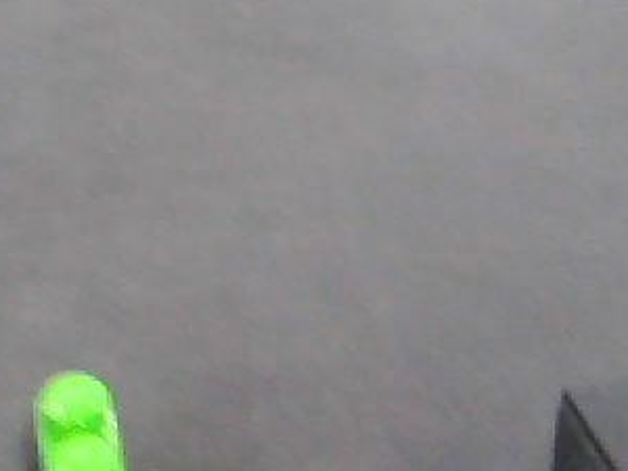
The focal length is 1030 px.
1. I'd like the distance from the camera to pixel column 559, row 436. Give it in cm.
It's about 11.8 cm away.
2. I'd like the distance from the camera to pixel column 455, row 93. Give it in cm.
It's about 73.2 cm away.
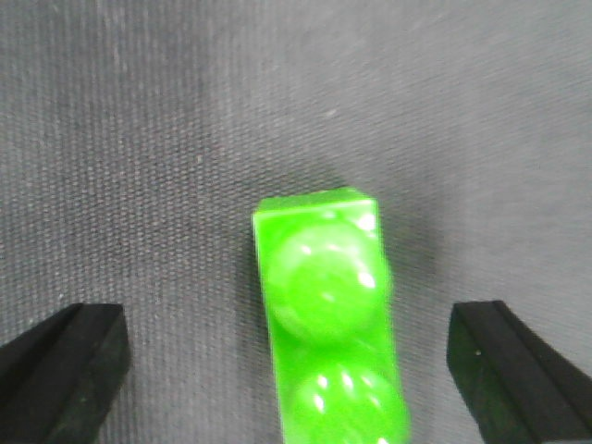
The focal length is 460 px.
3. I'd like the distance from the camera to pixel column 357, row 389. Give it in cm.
It's about 10.9 cm away.
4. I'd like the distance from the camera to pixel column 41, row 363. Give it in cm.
It's about 8.8 cm away.
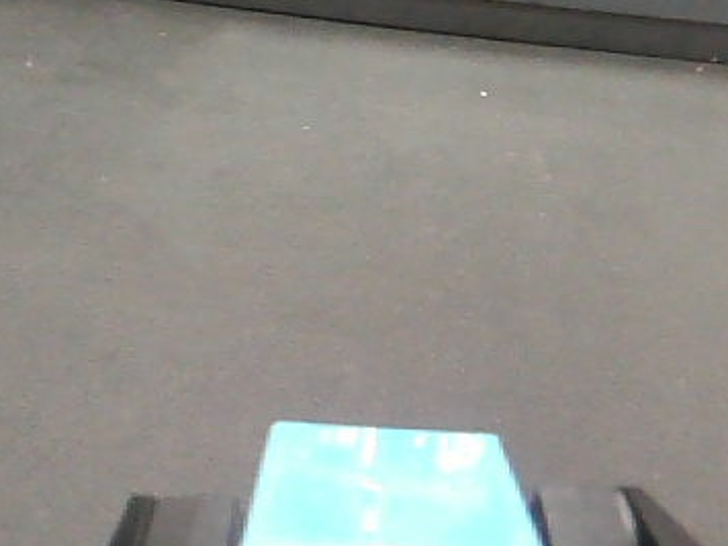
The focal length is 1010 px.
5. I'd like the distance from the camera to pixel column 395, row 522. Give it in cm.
It's about 10.5 cm away.
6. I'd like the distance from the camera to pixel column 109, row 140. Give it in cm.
It's about 81.3 cm away.
